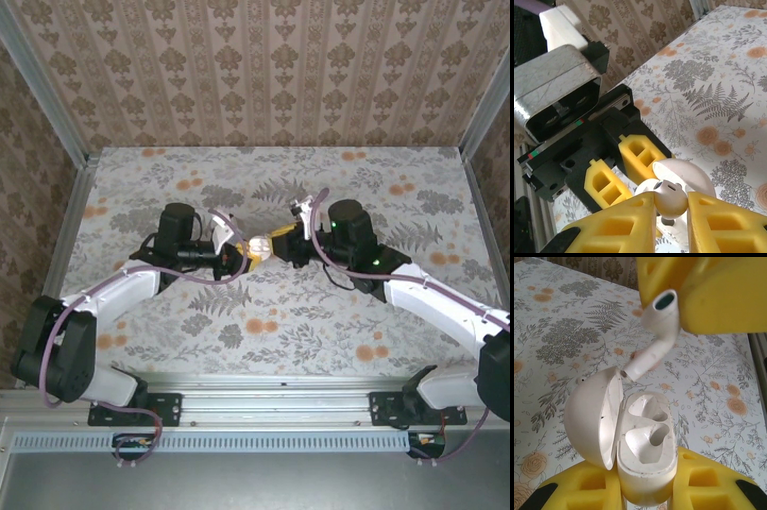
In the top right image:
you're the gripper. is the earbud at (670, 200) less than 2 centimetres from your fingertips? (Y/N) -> Y
